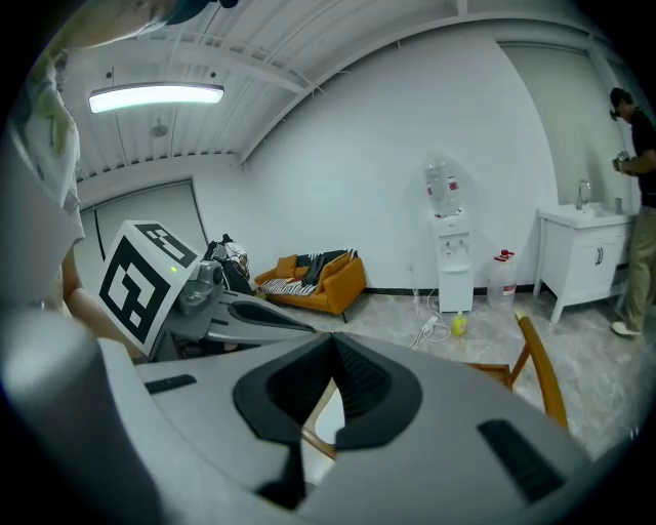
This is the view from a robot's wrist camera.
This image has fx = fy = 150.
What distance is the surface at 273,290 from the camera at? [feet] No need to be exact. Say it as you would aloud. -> Seven feet.
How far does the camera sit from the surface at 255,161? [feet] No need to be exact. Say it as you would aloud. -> Eight feet.
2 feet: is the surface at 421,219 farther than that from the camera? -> Yes.
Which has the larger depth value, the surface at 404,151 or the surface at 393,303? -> The surface at 393,303.
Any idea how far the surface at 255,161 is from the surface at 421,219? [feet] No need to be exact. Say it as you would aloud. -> Nine feet.
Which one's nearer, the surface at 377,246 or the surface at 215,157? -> The surface at 377,246.
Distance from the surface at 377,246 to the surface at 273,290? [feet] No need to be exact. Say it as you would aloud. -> Five feet.
